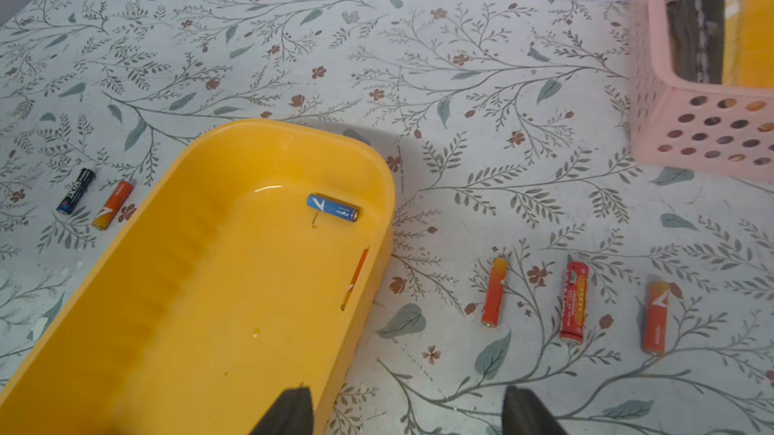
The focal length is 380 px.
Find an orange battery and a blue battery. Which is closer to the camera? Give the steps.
Orange battery: at (659, 290), depth ≈ 23.9 cm
Blue battery: at (318, 201), depth ≈ 30.2 cm
Comparison: 23.9 < 30.2
Closer to the camera: orange battery
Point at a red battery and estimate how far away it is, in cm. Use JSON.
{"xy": [120, 194], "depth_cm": 33.9}
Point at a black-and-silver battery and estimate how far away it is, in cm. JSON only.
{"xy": [86, 178], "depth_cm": 35.5}
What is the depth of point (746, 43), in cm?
22.6
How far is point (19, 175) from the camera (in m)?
0.38
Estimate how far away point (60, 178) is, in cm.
36.8
